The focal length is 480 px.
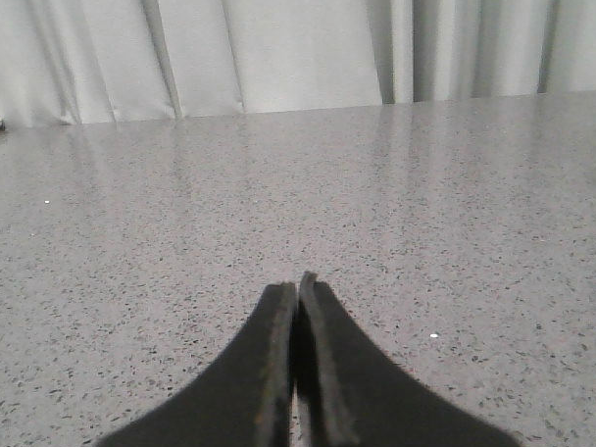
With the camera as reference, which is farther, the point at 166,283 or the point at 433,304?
the point at 166,283

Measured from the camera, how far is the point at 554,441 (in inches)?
7.04

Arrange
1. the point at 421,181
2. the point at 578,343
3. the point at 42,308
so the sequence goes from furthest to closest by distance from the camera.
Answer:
the point at 421,181 → the point at 42,308 → the point at 578,343

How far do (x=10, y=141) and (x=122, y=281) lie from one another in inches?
17.32

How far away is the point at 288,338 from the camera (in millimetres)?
95

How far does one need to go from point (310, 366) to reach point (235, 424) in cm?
3.2

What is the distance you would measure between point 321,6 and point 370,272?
44.3 centimetres

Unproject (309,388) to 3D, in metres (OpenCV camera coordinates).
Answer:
(0.002, 0.031, 0.093)

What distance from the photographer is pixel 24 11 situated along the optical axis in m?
0.61

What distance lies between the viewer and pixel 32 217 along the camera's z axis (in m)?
0.40

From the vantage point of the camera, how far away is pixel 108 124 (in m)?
0.67

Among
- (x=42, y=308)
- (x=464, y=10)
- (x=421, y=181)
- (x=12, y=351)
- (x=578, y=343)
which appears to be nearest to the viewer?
(x=578, y=343)

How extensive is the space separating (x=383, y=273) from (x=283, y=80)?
0.44 meters

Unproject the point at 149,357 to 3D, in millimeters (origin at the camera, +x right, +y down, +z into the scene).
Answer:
(-71, 64, 233)

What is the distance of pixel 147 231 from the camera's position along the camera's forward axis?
0.35 m

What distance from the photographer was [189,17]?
0.60 meters

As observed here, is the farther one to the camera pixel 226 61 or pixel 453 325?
pixel 226 61

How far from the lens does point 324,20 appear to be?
2.013 feet

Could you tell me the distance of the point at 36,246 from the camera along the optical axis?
346mm

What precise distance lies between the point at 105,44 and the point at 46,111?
0.14 meters

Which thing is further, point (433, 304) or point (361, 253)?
point (361, 253)

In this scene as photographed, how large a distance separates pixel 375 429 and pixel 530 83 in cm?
71.7

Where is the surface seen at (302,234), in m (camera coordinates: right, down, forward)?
(0.003, 0.008, 0.336)
